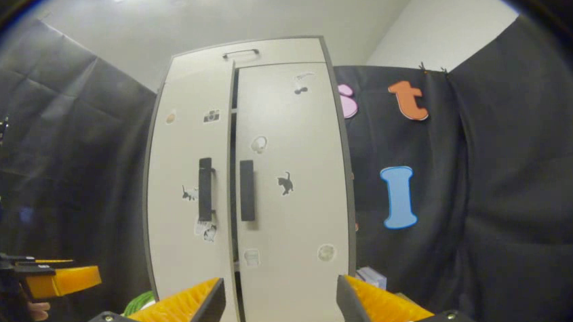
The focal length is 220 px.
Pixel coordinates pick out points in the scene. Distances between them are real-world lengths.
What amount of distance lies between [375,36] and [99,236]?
10.197 ft

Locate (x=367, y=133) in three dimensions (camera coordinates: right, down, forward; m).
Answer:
(0.396, -0.159, 1.005)

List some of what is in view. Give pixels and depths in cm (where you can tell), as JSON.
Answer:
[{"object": "small white box", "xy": [371, 276], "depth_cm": 53.1}, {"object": "cabinet", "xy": [252, 198]}]

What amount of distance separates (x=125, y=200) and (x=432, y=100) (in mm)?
1888

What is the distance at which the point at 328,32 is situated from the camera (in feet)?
6.479

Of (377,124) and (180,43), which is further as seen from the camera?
(180,43)

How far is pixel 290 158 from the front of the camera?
1.718 feet

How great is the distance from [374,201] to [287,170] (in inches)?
23.43

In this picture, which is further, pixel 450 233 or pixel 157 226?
pixel 450 233

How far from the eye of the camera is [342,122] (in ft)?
1.739

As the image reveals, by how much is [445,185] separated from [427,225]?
242mm

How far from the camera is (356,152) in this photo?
98.9 centimetres

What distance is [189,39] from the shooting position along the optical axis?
174.3cm

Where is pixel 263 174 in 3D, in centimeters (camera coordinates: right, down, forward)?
(-5.6, 3.7, 52.2)

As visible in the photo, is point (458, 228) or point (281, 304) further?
point (458, 228)

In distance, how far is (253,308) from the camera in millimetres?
419

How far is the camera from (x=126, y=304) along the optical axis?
0.675m

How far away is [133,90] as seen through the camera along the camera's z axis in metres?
1.245
